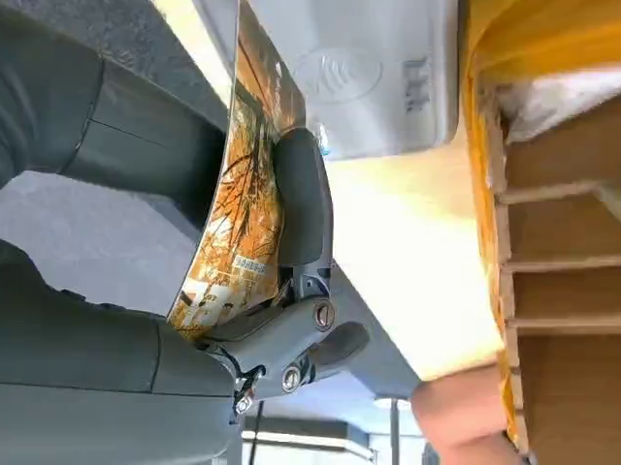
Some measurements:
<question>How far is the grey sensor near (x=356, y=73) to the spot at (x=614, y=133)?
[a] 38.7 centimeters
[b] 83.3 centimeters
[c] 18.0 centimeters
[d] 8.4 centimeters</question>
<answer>[d] 8.4 centimeters</answer>
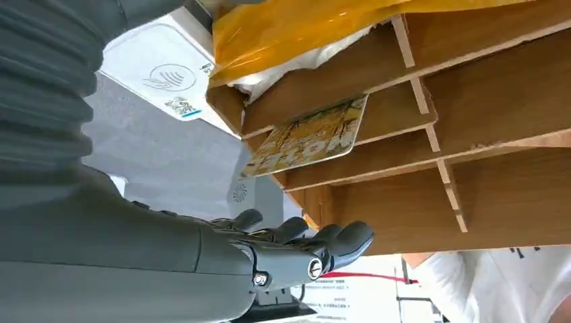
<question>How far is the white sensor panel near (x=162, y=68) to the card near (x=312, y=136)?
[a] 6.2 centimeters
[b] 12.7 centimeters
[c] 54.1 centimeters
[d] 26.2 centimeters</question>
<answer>[b] 12.7 centimeters</answer>
